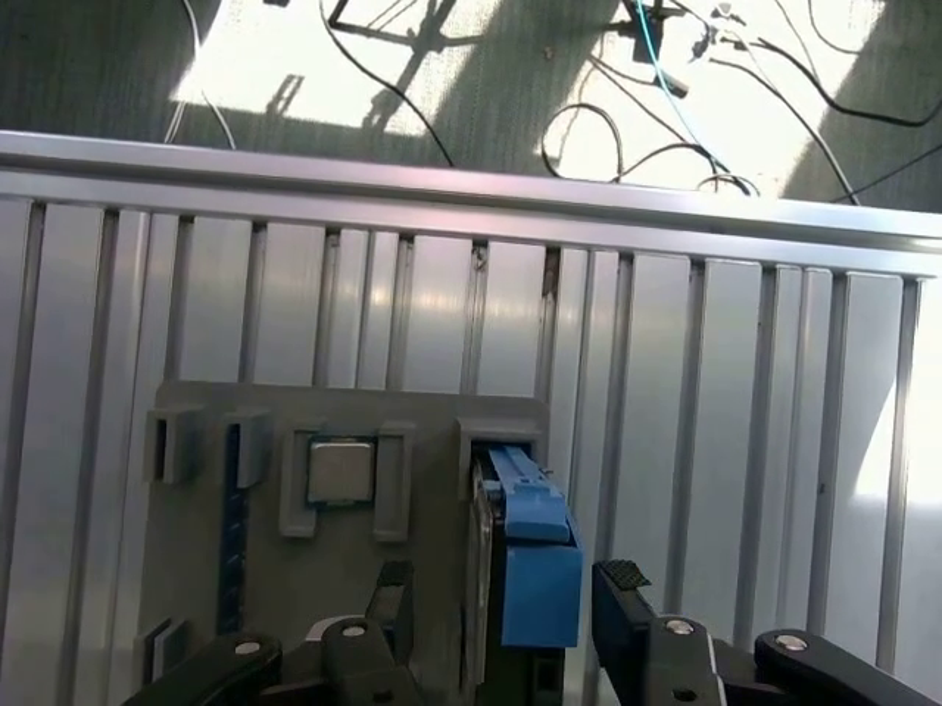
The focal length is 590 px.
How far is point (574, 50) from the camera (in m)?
1.177
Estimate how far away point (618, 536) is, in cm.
31.5
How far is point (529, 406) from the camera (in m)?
0.306
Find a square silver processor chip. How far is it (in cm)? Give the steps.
Position in the image: (339, 464)
Edge pixels: (308, 472), (373, 472)
Size in pixels = 373 - 308 = 65 px
Actual size ≈ 3.2 cm
Distance = focal length * actual size / size in pixels = 590 * 3.2 / 65 = 29.0 cm
